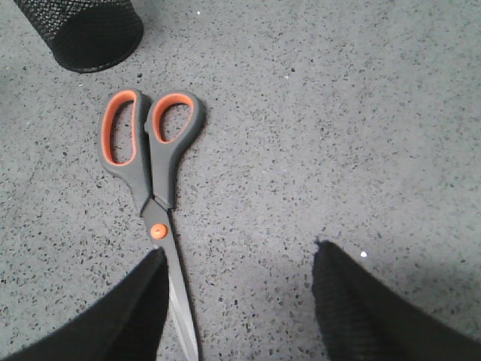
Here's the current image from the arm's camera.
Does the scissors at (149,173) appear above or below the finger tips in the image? above
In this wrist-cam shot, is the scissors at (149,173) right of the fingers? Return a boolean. false
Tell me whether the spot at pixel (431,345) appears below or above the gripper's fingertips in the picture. below
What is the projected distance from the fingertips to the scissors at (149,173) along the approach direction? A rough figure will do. ~14 centimeters
